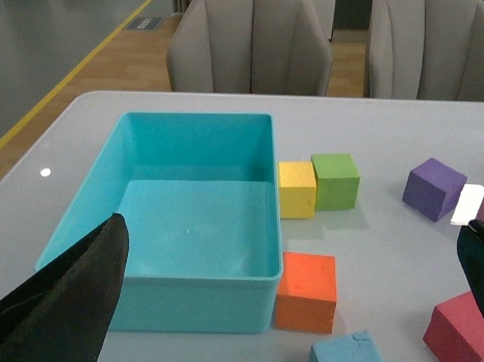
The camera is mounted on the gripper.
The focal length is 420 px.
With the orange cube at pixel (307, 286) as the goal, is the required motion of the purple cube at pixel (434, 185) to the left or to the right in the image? Left
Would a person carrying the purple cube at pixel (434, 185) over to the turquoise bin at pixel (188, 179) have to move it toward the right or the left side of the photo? Left
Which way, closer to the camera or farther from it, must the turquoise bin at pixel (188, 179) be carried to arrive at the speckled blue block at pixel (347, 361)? Closer
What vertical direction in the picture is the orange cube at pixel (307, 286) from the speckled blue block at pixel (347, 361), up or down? Up
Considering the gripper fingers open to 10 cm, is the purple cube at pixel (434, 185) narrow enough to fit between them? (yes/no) Yes
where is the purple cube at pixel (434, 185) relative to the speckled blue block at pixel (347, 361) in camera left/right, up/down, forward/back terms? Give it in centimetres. Right: 17.0 cm, then up: 13.4 cm, then forward: 21.2 cm
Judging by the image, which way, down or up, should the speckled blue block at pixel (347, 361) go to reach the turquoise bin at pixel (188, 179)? Up
